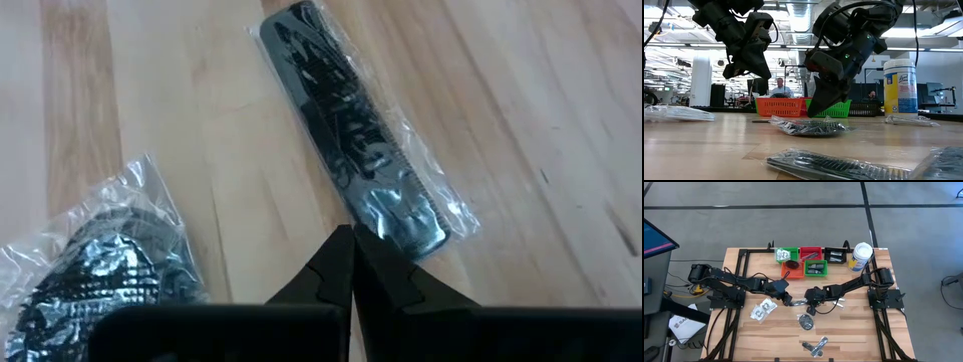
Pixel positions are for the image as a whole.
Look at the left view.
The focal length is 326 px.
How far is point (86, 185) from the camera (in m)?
0.16
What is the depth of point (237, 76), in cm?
15.3
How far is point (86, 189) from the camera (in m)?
0.16
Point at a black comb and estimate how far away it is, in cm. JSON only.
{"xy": [350, 181], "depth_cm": 12.8}
